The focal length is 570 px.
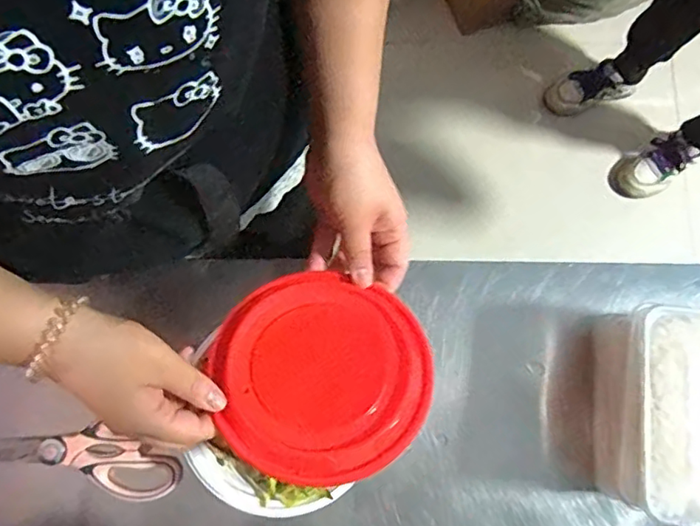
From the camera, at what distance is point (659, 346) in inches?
17.62

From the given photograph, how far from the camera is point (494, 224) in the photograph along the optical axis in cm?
141.0

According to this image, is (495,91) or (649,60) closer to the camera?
(649,60)

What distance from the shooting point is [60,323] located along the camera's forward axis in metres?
0.354

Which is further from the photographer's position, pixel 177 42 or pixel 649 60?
pixel 649 60

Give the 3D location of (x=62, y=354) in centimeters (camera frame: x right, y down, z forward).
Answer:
(-18.1, 5.8, 35.7)

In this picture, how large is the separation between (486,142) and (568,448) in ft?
3.358

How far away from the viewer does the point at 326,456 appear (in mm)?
382

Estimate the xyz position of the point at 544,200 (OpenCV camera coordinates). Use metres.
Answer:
(0.494, -0.158, 1.441)

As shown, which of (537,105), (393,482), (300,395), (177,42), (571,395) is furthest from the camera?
(537,105)

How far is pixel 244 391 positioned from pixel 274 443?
45mm

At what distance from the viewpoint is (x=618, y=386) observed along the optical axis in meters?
0.488

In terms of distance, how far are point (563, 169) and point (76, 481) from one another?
51.49 inches

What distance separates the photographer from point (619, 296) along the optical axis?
1.855 feet

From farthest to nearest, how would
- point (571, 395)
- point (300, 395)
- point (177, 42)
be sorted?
1. point (571, 395)
2. point (300, 395)
3. point (177, 42)

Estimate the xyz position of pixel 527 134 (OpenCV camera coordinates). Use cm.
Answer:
(46.4, -33.7, 148.3)

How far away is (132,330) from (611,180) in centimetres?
136.8

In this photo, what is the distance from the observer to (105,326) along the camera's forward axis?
37.3 cm

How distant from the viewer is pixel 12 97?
8.62 inches

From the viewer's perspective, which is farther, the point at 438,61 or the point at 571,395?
the point at 438,61

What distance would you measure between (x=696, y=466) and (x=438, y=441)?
209 millimetres

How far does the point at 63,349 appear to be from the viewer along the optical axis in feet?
1.172

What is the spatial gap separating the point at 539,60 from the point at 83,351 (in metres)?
1.434
